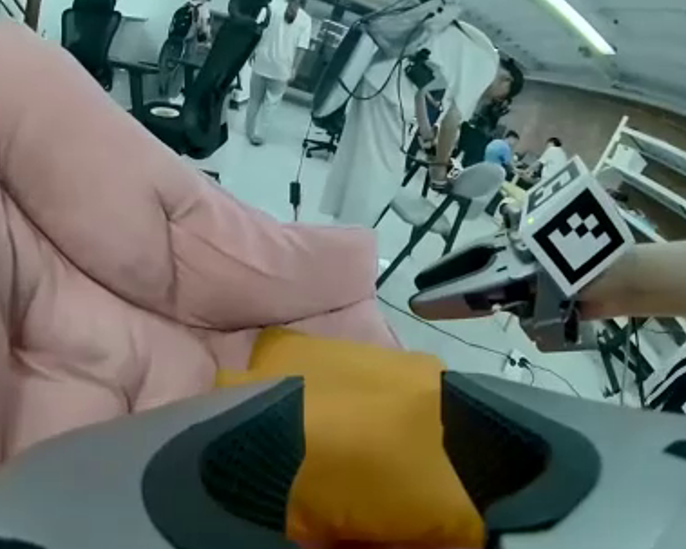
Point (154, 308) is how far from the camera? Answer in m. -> 0.327 m
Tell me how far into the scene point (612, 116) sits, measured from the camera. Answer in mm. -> 2520 mm
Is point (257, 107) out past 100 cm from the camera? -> yes
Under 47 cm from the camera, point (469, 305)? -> yes
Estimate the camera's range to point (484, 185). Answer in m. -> 1.120 m
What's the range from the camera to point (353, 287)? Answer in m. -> 0.536 m
